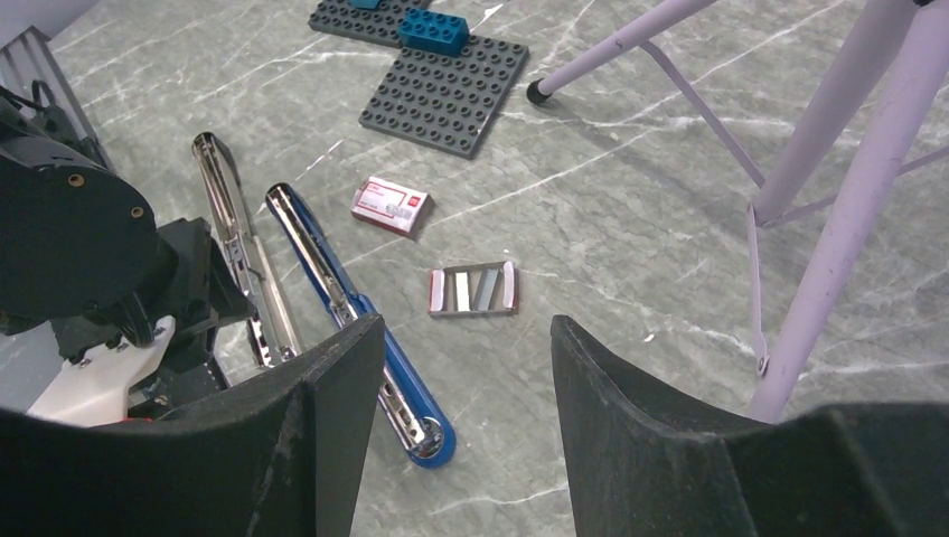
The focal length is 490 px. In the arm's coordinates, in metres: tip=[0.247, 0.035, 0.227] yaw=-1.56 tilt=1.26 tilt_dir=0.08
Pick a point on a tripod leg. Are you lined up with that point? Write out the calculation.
Tripod leg: pixel (920, 64)
Where the gripper would land if it went straight down: (545, 403)
Gap right in the image ≈ 0.141 m
Gap up in the image ≈ 0.070 m
Image right, in the arm's axes = (cos(yaw), sin(yaw)) = (cos(-1.56), sin(-1.56)) = (0.011, -1.000)
Image up, in the arm's axes = (-sin(yaw), cos(yaw)) = (1.000, 0.011)
Move = gap right * image right + gap up * image up = 0.141 * (0.011, -1.000) + 0.070 * (1.000, 0.011) = (0.072, -0.140) m
Target = tip + move = (0.247, 0.035) + (0.072, -0.140) = (0.319, -0.105) m
Length of the move = sqrt(0.072^2 + (-0.140)^2) = 0.157 m
Lined up (within 0.02 m)? 0.157 >= 0.02, so no
